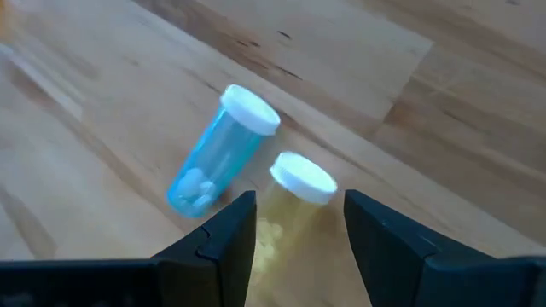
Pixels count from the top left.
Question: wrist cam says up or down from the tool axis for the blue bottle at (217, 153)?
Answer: up

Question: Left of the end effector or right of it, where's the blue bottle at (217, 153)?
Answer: left

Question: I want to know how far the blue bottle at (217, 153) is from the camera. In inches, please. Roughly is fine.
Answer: roughly 5 inches

